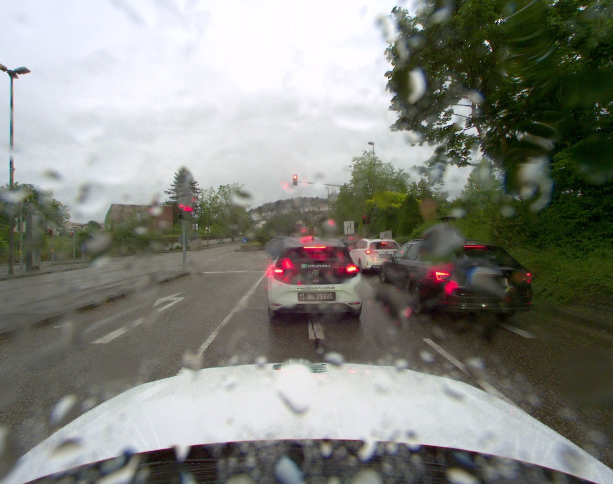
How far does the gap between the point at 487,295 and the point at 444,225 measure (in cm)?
1709

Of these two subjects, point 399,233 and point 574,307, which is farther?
point 399,233

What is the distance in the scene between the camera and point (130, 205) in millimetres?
73803

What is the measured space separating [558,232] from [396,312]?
18.5 feet

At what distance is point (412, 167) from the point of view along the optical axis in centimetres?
1570

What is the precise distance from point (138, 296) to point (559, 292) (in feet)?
33.0

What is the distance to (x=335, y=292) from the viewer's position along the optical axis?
19.3ft

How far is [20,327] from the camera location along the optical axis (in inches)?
211

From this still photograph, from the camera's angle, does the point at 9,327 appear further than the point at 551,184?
No

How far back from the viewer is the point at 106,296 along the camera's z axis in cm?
826

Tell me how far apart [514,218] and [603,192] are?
220 cm

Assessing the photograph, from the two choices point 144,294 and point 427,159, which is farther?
point 427,159

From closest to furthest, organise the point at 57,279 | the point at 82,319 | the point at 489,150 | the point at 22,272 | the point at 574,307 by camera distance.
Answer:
the point at 82,319, the point at 574,307, the point at 489,150, the point at 57,279, the point at 22,272

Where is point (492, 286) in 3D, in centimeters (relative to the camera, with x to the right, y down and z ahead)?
(301, 71, 556)

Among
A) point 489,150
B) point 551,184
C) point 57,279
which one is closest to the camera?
point 551,184

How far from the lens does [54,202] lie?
67.2 m

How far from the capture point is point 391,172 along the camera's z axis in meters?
56.2

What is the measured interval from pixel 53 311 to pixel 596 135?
14.9m

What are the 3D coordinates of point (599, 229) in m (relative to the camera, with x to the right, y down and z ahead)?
(7.28, -0.30, 8.61)

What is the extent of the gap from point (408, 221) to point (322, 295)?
21.4 meters

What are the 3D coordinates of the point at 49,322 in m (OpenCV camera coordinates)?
(-4.78, 1.47, 6.03)

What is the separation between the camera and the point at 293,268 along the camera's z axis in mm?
5960

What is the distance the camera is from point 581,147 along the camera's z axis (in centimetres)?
942
